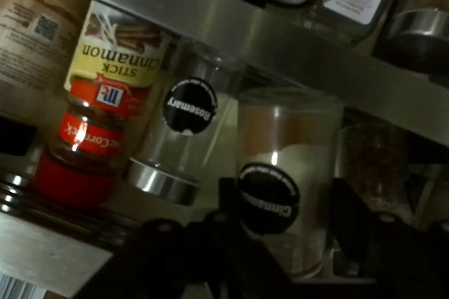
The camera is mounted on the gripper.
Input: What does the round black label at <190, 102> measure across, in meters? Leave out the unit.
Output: 0.028
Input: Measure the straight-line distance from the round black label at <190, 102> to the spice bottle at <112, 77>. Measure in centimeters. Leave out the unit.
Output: 4.1
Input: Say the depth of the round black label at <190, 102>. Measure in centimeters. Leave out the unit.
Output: 18.8
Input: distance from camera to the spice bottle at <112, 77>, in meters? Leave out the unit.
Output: 0.181
